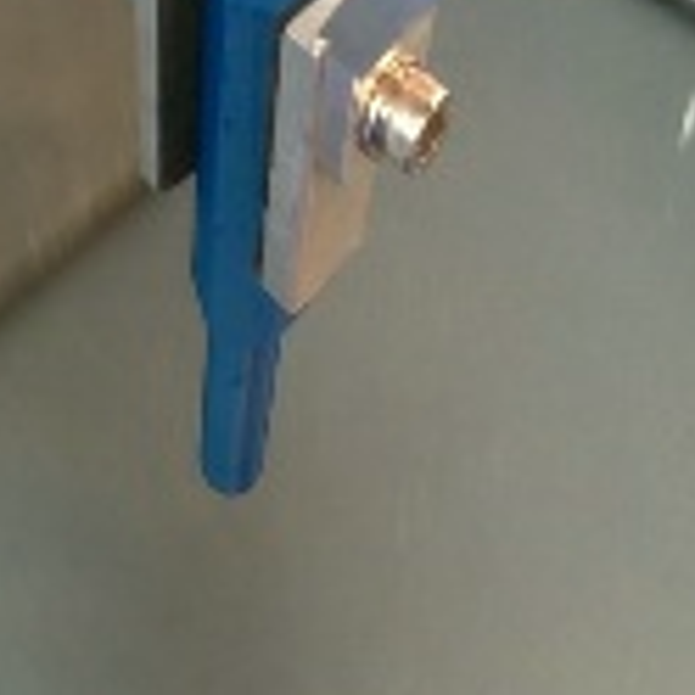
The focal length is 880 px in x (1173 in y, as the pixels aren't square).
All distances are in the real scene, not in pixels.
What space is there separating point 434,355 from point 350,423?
0.109 ft

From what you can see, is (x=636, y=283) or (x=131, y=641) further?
(x=636, y=283)

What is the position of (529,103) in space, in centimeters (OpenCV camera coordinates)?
(6.5, -6.7, 33.8)

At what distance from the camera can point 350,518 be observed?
24.5 centimetres

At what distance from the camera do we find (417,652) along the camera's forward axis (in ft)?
0.76

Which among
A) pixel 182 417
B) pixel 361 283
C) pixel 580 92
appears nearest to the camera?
pixel 182 417

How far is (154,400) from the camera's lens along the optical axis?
25.3 centimetres

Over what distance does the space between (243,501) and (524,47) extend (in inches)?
7.40

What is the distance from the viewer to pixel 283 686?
220mm

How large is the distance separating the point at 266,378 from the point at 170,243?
0.10m

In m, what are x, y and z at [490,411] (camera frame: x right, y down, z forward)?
(0.041, 0.014, 0.270)

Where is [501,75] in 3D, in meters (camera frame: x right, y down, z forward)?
(0.056, -0.076, 0.344)

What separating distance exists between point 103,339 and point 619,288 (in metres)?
0.17

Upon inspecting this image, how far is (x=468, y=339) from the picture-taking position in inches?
11.07

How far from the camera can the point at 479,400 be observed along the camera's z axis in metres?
0.27

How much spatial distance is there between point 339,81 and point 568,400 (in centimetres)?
17.2

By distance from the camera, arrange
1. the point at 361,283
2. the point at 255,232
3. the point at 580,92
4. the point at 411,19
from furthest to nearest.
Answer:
the point at 580,92
the point at 361,283
the point at 255,232
the point at 411,19

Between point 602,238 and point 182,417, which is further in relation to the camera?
point 602,238

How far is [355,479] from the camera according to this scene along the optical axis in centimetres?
25.2

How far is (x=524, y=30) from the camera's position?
35.9 centimetres

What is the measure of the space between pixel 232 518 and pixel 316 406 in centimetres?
3.8

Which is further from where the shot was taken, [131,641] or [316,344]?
[316,344]

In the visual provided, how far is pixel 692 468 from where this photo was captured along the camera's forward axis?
10.67 inches
